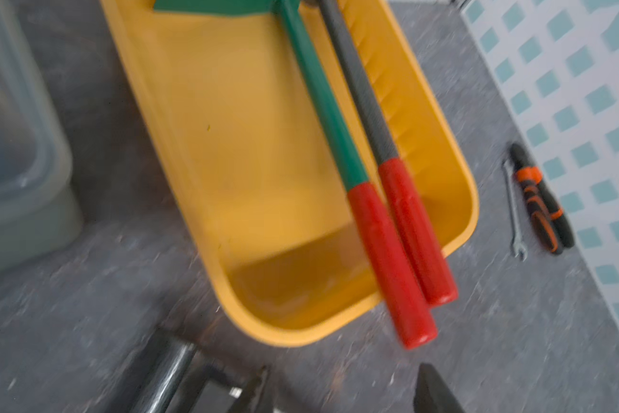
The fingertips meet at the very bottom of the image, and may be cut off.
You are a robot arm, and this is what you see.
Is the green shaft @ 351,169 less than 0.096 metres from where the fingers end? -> no
